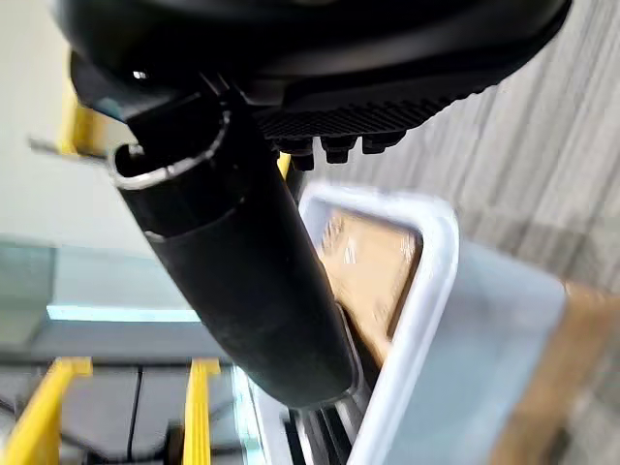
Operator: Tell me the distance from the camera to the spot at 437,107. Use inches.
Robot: 2.4 inches.
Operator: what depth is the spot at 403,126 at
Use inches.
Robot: 2.8 inches.
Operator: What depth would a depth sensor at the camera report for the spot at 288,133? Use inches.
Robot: 2.9 inches.
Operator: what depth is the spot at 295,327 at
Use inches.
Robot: 3.0 inches.
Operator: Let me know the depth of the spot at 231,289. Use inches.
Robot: 2.5 inches.
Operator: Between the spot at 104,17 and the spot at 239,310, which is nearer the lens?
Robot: The spot at 104,17.
